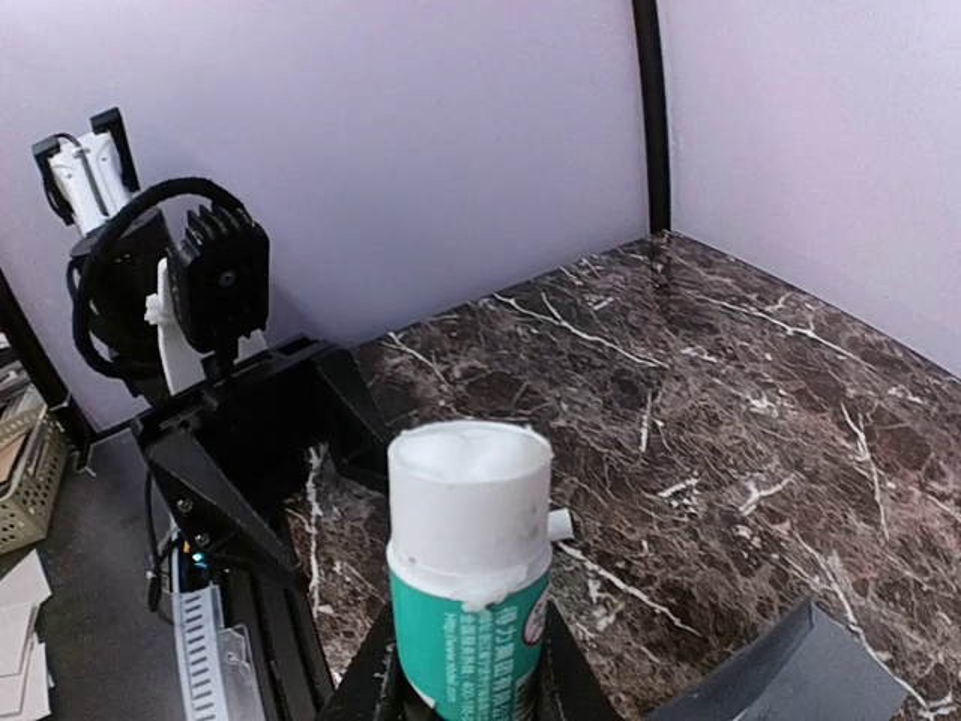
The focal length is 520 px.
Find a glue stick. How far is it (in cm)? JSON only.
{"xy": [469, 549], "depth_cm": 5.8}
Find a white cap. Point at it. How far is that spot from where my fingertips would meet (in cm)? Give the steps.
Where the fingertips would meet: pixel (468, 623), depth ≈ 9.4 cm
White cap: pixel (469, 479), depth ≈ 5.6 cm
Forward = object depth - fingertip depth = 5.6 - 9.4 = -3.8 cm
Right of the fingertips ≈ 0.0 cm
Down from the fingertips ≈ -3.9 cm
Straight-line distance = sqrt(forward^2 + right^2 + down^2) = sqrt((-3.8)^2 + 0.0^2 + (-3.9)^2) = 5.4 cm
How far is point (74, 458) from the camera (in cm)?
57.5
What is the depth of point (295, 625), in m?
0.361
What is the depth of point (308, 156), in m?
0.591
